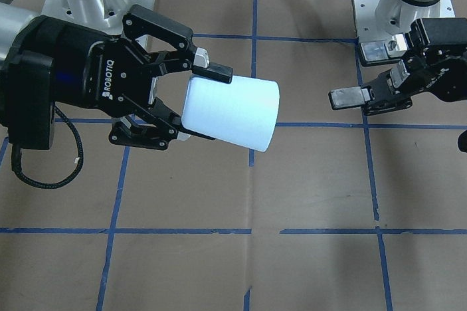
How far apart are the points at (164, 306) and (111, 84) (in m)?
0.46
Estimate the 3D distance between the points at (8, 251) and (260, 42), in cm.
67.2
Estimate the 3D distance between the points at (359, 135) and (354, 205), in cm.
16.5
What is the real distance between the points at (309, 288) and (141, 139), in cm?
45.0
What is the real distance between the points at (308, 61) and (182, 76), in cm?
64.7
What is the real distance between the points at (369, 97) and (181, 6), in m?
0.78
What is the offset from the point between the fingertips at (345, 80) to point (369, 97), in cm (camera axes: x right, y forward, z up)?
3.3, 5.3, -1.0
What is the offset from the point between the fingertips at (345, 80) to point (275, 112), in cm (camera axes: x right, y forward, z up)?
-6.9, -1.8, -3.4
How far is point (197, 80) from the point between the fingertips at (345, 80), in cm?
14.4
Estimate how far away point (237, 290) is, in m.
0.80
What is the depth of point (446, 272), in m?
0.83
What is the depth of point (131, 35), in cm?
41.9
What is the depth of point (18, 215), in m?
0.84
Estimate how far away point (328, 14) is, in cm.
114.1
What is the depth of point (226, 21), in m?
1.11
